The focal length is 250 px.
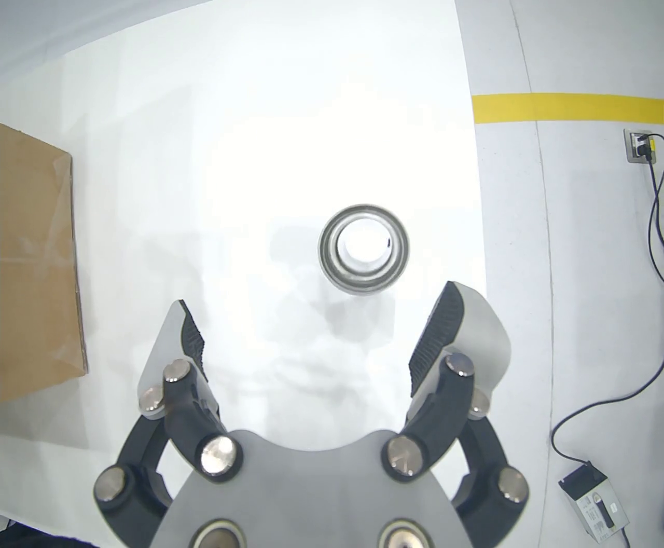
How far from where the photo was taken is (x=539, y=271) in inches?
28.73

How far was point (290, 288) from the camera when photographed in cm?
22.1

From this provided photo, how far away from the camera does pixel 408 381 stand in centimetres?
20.9

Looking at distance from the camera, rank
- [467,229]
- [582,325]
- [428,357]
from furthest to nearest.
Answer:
1. [582,325]
2. [467,229]
3. [428,357]

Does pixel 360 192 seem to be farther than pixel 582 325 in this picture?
No

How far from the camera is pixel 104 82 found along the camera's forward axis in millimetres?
236

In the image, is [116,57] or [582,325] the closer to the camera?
[116,57]

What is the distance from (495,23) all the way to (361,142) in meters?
1.103

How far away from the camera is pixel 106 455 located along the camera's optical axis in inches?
9.81

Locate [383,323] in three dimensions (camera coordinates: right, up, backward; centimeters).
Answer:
(5.0, -4.1, -21.1)

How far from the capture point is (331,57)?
0.211 metres

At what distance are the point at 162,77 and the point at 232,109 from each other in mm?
86

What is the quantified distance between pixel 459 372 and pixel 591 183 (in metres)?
1.082

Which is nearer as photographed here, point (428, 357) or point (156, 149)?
point (428, 357)

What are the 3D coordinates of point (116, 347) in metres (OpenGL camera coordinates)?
(-0.207, -0.071, -0.244)

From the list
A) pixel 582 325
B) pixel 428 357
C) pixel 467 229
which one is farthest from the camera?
pixel 582 325

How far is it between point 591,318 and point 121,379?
1123 millimetres

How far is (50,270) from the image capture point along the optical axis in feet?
0.720

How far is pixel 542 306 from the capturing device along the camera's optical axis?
0.727m

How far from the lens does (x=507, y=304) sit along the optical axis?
740 millimetres

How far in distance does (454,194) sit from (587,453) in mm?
1068

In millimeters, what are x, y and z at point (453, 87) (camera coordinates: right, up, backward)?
(111, 162, -200)

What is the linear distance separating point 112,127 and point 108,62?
77 mm
